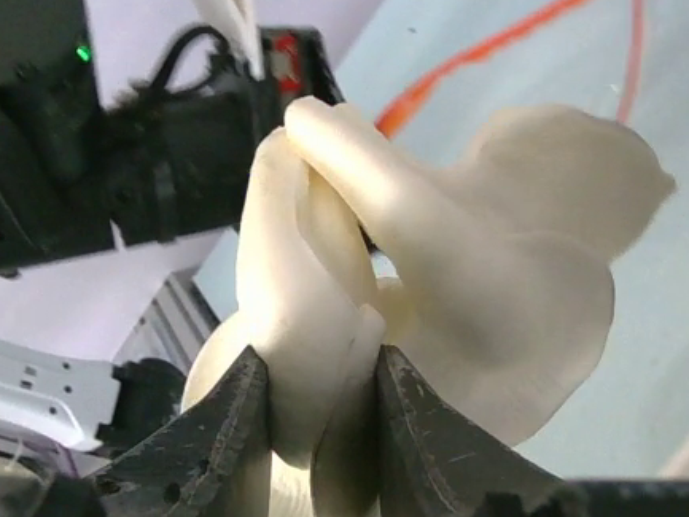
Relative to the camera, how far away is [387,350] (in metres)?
0.132

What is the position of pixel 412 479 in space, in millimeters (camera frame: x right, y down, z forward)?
(8, 26, 81)

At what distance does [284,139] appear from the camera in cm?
15.7

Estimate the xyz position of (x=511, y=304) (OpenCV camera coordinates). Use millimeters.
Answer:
(35, 10, 147)

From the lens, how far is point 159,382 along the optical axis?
0.542 metres

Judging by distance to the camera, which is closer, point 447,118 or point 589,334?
point 589,334

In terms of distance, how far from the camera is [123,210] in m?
0.253

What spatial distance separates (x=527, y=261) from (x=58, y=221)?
0.170m

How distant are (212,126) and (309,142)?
121 millimetres

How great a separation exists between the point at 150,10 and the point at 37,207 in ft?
1.860

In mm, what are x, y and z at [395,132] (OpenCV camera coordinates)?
(49, -122, 673)

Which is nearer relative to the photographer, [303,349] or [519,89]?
[303,349]

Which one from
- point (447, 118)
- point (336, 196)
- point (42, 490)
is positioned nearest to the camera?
point (42, 490)

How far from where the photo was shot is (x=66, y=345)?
0.853m

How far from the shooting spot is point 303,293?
0.127 meters

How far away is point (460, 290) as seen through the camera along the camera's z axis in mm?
144

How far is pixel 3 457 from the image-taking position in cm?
70.7

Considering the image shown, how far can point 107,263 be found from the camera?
2.720 ft

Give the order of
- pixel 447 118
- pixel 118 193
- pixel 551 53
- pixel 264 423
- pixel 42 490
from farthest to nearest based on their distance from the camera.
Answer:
pixel 447 118
pixel 551 53
pixel 118 193
pixel 264 423
pixel 42 490

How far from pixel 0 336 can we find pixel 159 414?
0.387 m

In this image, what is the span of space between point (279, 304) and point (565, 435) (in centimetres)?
34.4

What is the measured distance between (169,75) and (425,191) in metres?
0.163

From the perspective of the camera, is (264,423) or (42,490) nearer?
(42,490)
